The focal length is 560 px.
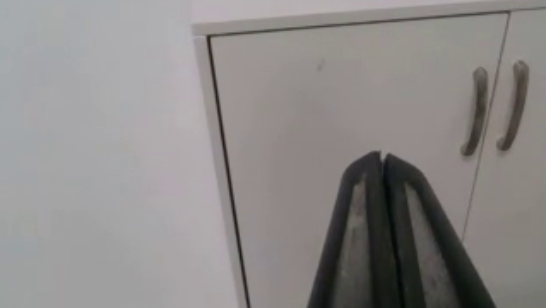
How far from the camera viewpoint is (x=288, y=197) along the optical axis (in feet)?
1.648

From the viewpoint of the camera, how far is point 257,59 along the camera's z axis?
0.421 m

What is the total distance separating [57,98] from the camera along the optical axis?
0.731 meters

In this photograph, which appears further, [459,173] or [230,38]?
[459,173]

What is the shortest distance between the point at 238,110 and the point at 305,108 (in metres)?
0.053

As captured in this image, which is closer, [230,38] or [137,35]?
[230,38]

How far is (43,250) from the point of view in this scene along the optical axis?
87.1cm

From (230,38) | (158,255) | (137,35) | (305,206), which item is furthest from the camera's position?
(158,255)

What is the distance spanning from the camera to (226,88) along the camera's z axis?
42.9cm

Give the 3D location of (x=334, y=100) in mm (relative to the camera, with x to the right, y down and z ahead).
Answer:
(51, -43, 453)

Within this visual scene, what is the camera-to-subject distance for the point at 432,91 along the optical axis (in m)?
0.463

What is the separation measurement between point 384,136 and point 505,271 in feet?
0.890

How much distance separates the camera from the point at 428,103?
0.469 m

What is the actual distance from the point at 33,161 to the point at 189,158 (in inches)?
7.82

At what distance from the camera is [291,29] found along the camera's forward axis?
16.32 inches

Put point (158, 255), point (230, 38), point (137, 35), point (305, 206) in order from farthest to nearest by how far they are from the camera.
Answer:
point (158, 255), point (137, 35), point (305, 206), point (230, 38)

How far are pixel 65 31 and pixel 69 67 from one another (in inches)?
1.76

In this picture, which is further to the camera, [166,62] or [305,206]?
[166,62]

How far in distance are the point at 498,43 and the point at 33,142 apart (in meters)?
0.587

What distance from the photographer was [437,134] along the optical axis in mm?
491

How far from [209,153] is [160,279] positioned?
268 millimetres

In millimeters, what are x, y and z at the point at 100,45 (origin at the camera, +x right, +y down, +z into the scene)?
(-199, -126, 698)

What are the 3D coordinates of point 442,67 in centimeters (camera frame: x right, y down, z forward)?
(13.8, -7.0, 45.1)
